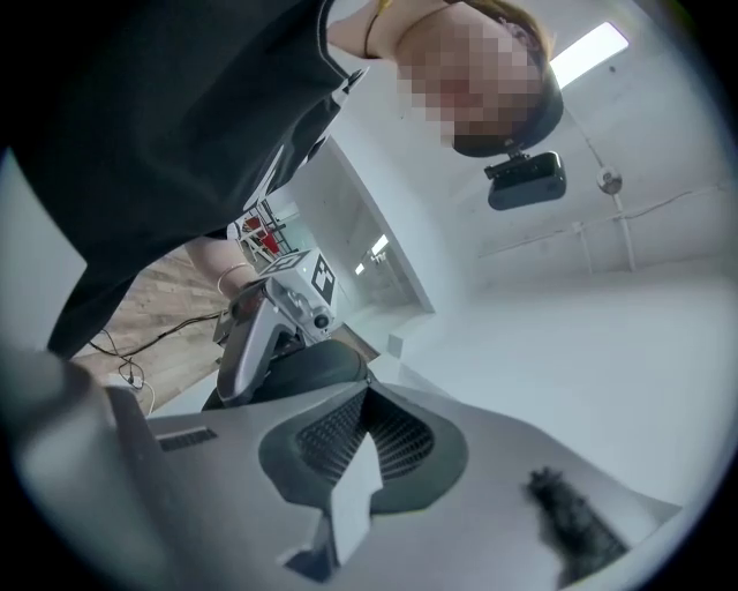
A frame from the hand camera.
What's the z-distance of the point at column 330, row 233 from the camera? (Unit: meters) 6.66 m.
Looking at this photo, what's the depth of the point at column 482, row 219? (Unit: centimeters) 190 cm.
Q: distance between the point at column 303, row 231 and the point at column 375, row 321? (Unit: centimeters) 524 cm.
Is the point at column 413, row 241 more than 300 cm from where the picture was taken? Nope.
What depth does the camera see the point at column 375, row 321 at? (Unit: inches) 158 in.
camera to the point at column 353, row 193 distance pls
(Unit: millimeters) 4421 mm.
